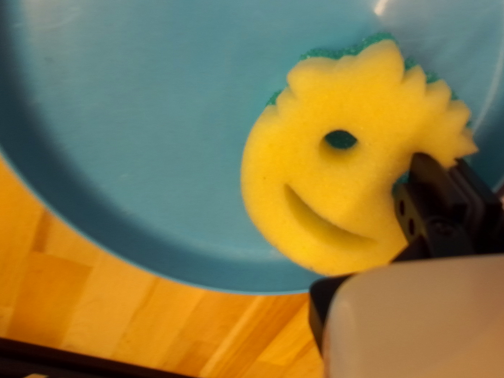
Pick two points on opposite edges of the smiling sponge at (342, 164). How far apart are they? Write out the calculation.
Real span ≈ 9.6 cm
Endpoints: (278, 250), (417, 65)
Apparent span = sqrt((417 - 278)^2 + (250 - 65)^2) = 231 px
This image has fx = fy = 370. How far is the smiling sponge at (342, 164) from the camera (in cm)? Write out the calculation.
Depth = focal length * real span / apparent span = 370 * 9.6 / 231 = 15.4 cm
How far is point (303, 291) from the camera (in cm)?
22.7
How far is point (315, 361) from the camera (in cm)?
31.5
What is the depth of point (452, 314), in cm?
6.7
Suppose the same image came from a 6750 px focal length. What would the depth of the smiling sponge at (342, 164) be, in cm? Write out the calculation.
Depth = focal length * real span / apparent span = 6750 * 9.6 / 231 = 280.5 cm
